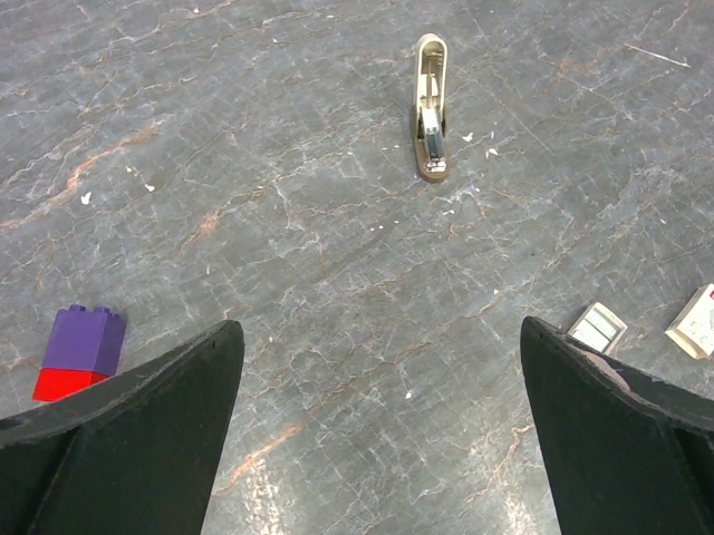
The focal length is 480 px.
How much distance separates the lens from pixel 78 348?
0.313 m

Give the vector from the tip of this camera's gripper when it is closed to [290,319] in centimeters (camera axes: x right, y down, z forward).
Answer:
(-5.5, 1.9, 20.8)

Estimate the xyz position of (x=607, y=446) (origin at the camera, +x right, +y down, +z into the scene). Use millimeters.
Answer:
(47, 34, 88)

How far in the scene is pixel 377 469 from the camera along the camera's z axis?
1.065 ft

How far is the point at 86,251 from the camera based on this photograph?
0.369 metres

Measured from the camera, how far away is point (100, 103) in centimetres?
41.3

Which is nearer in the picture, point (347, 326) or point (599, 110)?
point (347, 326)

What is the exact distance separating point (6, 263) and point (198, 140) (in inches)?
6.52

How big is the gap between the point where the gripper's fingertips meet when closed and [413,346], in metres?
0.211

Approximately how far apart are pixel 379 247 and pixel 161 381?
29.0 cm

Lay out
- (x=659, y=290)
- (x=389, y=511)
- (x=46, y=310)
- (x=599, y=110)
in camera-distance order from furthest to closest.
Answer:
(x=599, y=110) → (x=659, y=290) → (x=46, y=310) → (x=389, y=511)

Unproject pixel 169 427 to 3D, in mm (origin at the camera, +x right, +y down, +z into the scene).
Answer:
(-38, 32, 99)

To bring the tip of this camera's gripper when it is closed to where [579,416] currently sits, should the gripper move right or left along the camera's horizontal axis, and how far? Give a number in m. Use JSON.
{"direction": "right", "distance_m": 0.041}

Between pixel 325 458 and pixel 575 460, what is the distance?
0.816ft

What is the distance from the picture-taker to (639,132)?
0.429 m

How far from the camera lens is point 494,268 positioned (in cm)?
37.7

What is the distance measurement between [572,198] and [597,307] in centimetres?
9.9

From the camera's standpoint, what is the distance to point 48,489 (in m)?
0.065

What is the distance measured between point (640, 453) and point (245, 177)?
361 mm

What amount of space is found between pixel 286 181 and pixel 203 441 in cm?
30.0

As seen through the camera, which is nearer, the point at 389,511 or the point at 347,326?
the point at 389,511

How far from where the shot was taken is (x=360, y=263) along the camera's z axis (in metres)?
0.374

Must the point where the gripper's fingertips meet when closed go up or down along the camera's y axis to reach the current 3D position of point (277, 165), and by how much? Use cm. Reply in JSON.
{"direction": "up", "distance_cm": 10.3}

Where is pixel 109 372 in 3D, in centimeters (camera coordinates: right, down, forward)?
(-16.5, 7.1, 33.1)

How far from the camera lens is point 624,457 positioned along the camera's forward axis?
0.082 meters

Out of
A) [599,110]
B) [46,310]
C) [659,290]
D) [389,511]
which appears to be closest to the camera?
[389,511]

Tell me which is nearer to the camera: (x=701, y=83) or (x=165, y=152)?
(x=165, y=152)
